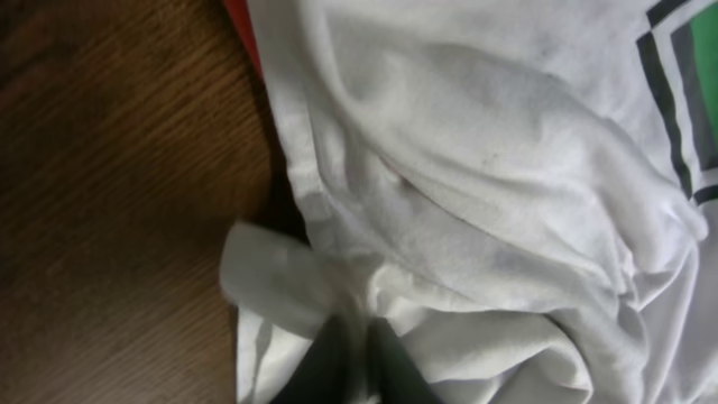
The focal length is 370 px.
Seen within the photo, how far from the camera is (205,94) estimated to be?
0.10 m

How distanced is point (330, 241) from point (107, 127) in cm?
7.3

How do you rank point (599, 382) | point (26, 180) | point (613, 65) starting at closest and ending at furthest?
point (26, 180) < point (613, 65) < point (599, 382)

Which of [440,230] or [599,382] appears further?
[599,382]

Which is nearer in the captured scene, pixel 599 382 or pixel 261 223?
pixel 261 223

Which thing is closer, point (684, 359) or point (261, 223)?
point (261, 223)

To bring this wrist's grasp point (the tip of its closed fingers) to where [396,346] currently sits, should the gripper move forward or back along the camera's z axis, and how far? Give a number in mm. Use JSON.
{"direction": "back", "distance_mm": 20}

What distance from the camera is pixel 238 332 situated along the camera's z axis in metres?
0.13

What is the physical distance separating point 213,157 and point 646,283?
0.18 m

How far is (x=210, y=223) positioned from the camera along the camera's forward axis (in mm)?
115

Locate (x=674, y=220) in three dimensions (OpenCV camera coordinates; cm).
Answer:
(13.0, 0.8, 14.7)

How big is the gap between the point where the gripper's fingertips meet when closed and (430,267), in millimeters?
40

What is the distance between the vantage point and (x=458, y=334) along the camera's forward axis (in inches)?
5.32

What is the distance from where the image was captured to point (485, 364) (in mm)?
134

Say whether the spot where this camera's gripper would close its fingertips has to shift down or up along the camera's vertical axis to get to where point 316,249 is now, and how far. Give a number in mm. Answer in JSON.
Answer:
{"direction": "up", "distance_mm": 19}

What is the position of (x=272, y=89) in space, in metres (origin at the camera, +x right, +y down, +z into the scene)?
(-0.024, -0.033, 0.106)

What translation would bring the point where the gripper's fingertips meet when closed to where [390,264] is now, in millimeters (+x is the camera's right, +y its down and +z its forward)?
(12, -14, 27)

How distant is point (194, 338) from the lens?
0.413 ft

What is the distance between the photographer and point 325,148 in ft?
0.38

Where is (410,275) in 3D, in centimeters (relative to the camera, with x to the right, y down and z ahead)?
(1.8, 2.5, 12.4)

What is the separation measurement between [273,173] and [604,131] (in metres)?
0.12

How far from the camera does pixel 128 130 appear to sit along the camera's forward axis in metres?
0.10

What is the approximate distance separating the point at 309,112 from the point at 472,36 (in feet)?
0.19

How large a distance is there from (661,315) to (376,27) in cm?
17.4

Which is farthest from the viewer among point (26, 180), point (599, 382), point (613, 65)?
point (599, 382)

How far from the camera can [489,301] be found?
13.2cm

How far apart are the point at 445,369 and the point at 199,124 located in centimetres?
11.8
